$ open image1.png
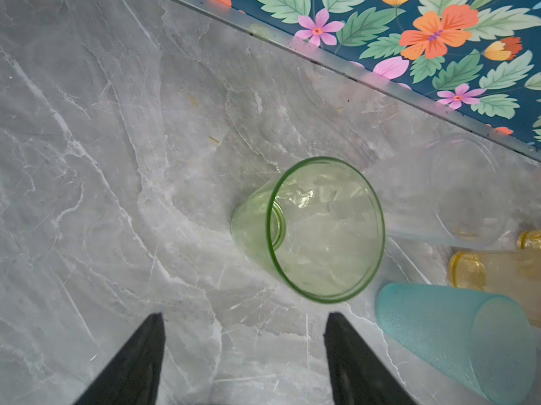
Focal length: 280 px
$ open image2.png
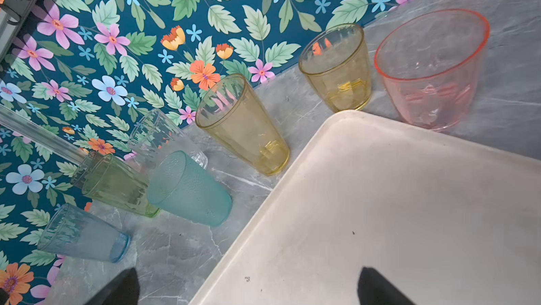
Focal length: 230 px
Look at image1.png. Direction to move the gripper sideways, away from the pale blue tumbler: left.
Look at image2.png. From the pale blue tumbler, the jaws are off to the right as seen in the photo.
